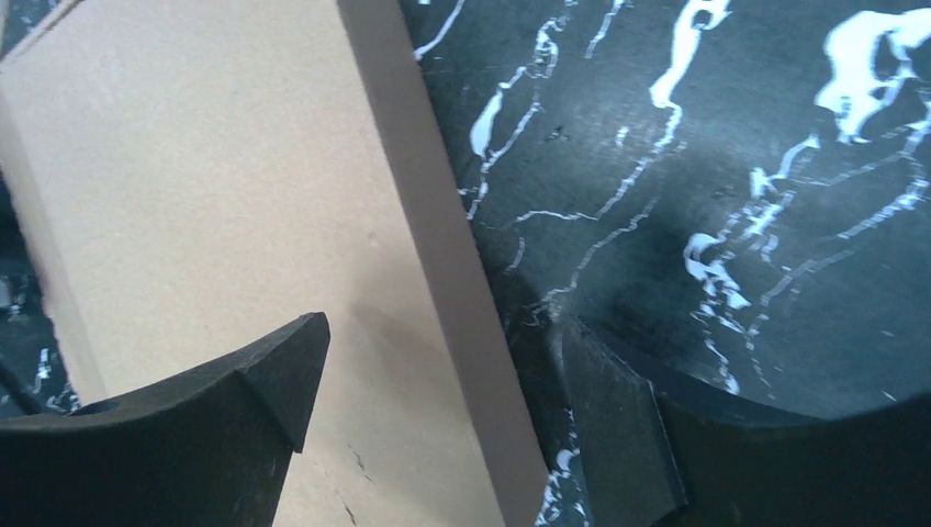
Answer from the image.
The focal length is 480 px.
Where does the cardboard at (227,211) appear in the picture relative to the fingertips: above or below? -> Above
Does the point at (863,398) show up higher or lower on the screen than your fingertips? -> Lower
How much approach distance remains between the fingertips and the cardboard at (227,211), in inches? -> Approximately 2.0 in
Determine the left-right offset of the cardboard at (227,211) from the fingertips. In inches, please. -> 3.3 in to the left
